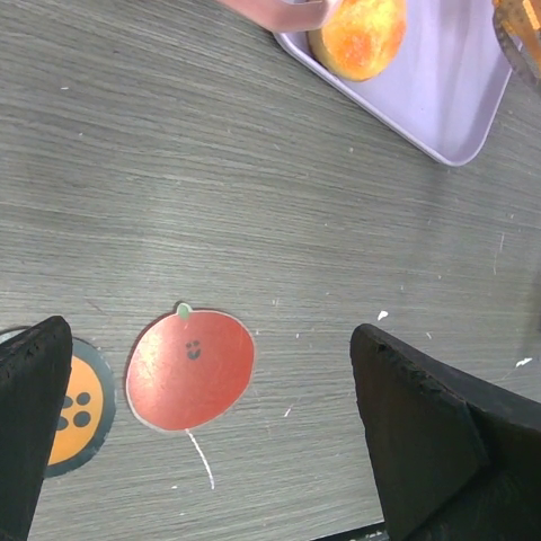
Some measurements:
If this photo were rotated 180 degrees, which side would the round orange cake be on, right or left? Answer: Left.
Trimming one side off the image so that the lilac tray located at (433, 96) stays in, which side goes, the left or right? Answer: Left.
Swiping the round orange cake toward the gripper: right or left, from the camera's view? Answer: Left.
